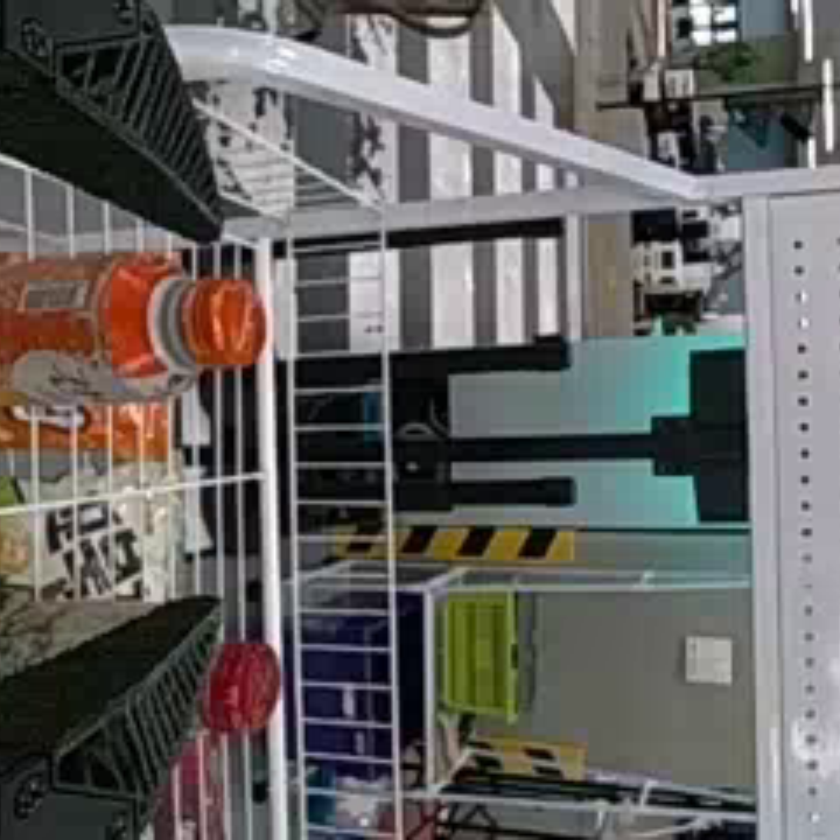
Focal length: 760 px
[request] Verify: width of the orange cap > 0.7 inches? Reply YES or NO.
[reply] YES
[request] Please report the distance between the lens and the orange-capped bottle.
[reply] 11.8 inches
